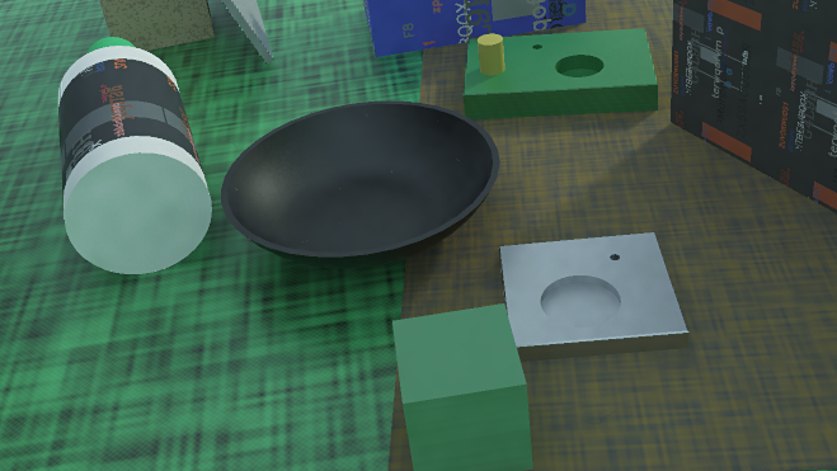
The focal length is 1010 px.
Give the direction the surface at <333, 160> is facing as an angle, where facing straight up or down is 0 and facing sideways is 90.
36 degrees
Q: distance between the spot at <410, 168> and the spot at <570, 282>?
11.4cm
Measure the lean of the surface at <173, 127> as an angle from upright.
40 degrees
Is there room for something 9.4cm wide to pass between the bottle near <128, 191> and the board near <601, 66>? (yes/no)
Yes
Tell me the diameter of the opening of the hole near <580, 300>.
3.1cm
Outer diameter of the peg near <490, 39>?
1.3cm
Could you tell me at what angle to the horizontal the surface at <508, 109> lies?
90 degrees
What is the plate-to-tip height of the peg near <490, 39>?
1.8cm
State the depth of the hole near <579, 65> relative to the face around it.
0.9cm
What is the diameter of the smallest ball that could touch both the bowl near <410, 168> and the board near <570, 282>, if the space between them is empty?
1.7cm
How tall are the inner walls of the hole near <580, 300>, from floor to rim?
0.4cm
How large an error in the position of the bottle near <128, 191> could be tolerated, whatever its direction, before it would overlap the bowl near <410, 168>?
0.4cm
